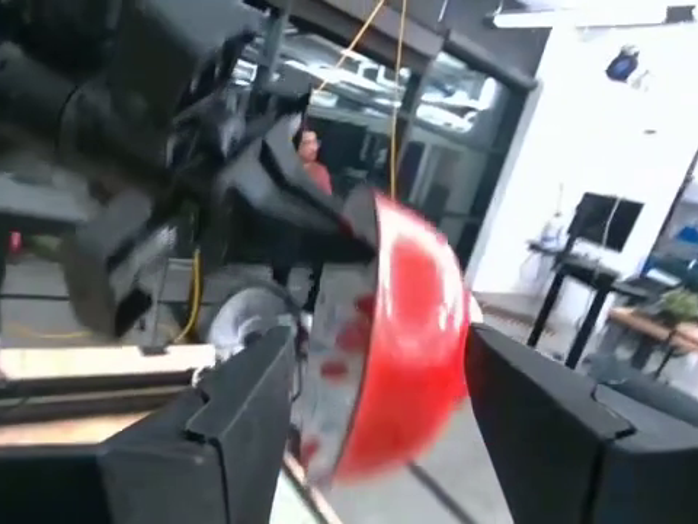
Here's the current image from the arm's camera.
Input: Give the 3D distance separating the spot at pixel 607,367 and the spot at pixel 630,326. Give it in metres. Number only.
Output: 0.30
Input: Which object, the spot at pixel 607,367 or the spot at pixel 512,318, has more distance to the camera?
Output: spot at pixel 512,318
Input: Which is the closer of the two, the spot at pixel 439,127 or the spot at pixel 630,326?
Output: spot at pixel 630,326
